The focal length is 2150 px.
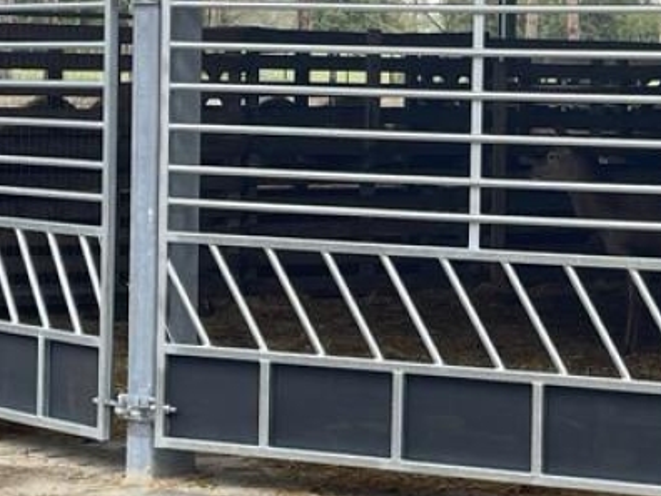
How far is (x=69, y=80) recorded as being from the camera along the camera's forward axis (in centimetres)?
800

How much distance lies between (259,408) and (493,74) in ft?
23.3

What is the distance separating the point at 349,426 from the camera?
7.47 meters

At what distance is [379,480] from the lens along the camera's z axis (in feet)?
26.1

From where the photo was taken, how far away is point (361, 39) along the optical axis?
1066 centimetres

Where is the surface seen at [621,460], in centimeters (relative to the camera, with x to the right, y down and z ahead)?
(96, 69, 698)

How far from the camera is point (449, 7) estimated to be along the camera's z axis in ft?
21.0

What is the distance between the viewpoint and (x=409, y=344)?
35.8ft

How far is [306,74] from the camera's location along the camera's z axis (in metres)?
14.7

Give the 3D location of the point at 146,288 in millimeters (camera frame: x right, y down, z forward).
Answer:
(-654, 142, 7832)

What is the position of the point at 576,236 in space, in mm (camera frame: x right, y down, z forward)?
(1298, -61, 11204)

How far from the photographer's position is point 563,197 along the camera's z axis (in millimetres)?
11049

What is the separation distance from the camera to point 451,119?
13.5m
